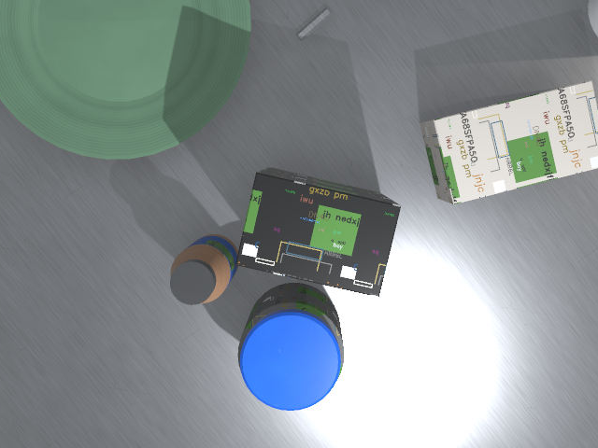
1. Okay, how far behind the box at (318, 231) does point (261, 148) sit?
6 inches.
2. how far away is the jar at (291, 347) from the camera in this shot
22 inches.
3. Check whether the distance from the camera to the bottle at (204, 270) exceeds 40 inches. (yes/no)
No.
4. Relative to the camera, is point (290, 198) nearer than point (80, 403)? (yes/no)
Yes.
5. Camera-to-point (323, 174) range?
26 inches.
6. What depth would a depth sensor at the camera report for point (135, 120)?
26 inches.
